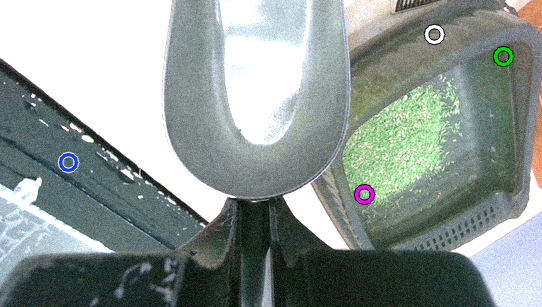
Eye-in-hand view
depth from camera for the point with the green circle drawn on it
It's roughly 31.2 cm from the lens.
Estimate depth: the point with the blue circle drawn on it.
Roughly 32.8 cm.
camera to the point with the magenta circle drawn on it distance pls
Approximately 44.1 cm.
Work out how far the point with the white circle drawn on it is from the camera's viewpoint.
Depth: 26.3 cm.
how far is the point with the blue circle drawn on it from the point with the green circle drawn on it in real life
Approximately 50.3 cm.
